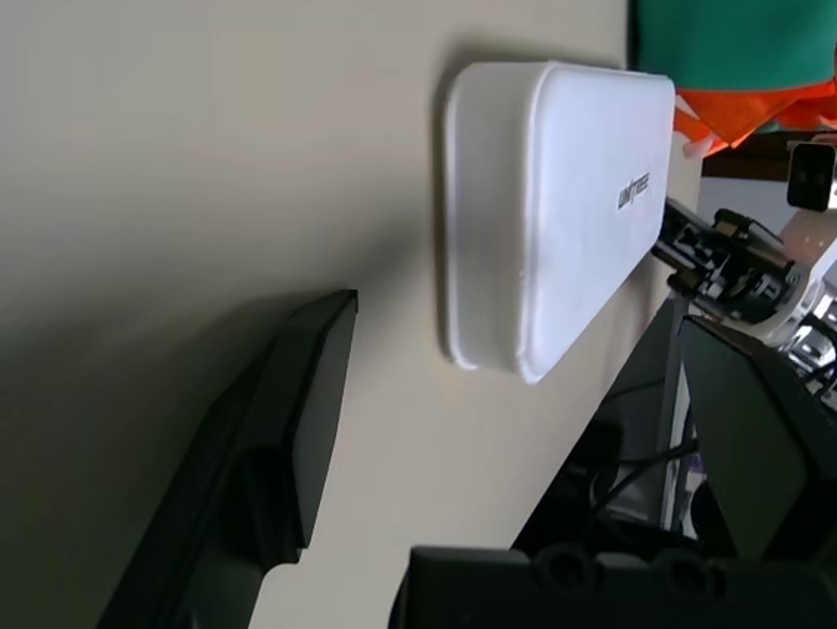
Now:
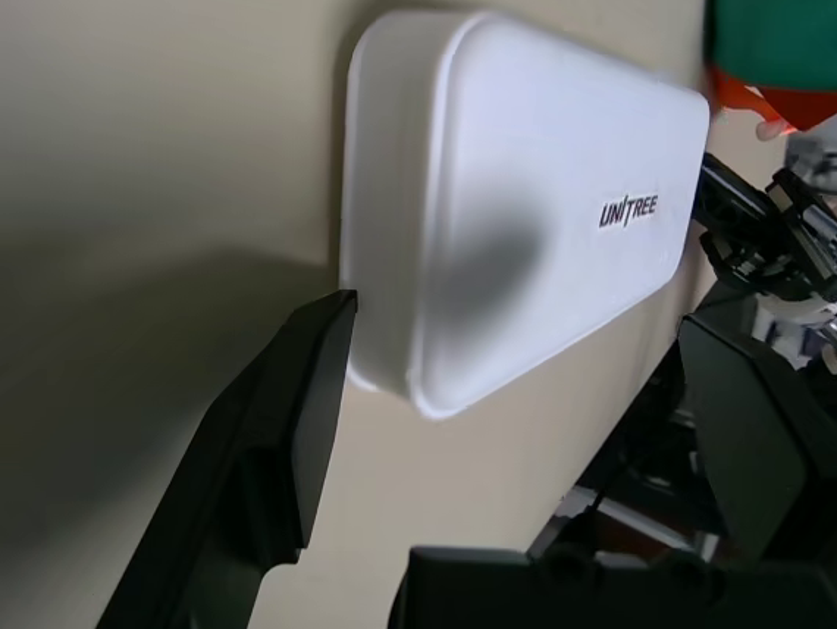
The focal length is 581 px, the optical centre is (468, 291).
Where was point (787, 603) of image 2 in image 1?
on the gripper
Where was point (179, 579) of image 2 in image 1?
on the gripper
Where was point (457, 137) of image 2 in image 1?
moved
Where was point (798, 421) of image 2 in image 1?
on the gripper
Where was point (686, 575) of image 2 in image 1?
on the gripper
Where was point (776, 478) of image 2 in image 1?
on the gripper
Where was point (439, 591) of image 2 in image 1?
on the gripper
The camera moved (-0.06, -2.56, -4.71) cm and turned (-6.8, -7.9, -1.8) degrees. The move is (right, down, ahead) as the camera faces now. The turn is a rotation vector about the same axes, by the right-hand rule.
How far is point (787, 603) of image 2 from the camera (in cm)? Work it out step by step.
In image 1: it moves with the camera, so can't triangulate
Depth by eye: about 5.7 cm
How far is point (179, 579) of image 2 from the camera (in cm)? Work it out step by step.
In image 1: it moves with the camera, so can't triangulate
Depth by eye: about 6.2 cm
